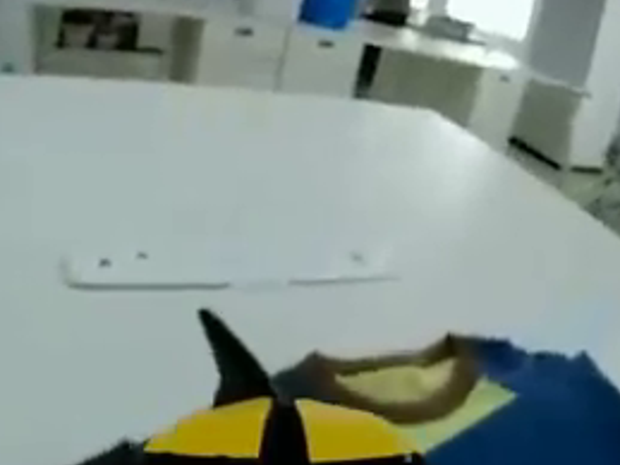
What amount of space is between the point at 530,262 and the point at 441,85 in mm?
2731

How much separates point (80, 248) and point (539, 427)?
0.383m

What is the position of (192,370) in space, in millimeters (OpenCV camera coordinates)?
(-74, 90, 314)

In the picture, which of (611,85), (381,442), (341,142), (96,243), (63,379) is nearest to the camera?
(381,442)

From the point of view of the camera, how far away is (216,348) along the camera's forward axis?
328 millimetres

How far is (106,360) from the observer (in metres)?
0.301

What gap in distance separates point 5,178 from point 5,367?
0.273m

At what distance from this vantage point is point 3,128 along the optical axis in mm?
568

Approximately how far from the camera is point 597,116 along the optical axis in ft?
12.371

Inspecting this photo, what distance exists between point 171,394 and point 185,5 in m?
2.354

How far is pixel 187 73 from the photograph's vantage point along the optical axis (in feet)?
7.633

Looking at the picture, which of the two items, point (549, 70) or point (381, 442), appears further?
point (549, 70)

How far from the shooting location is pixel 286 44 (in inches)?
87.89

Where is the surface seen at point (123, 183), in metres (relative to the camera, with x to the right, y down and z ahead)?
(-0.198, -0.051, 0.515)

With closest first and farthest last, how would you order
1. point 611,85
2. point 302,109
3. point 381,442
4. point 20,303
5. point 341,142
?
point 381,442 < point 20,303 < point 341,142 < point 302,109 < point 611,85

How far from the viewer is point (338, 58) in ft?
7.763

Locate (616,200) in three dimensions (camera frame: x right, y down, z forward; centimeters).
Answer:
(224.9, -19.1, 324.2)

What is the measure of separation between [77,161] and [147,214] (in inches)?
5.50

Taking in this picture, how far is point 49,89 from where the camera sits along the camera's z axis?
2.407 ft

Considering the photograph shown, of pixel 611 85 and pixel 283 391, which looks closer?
pixel 283 391

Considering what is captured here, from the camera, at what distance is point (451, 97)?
116.49 inches

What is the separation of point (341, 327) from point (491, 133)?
290.3 cm
